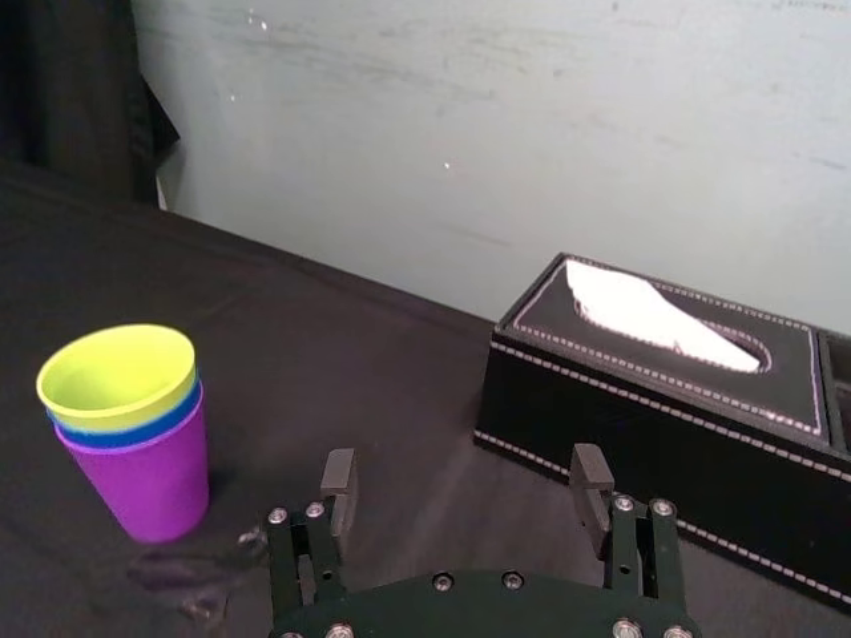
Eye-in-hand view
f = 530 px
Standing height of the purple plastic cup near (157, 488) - 7.9 cm.
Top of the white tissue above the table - 11.3 cm.
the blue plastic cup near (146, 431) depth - 22.8 cm.
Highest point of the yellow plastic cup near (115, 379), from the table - 10.3 cm.
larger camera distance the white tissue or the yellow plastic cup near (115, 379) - The white tissue.
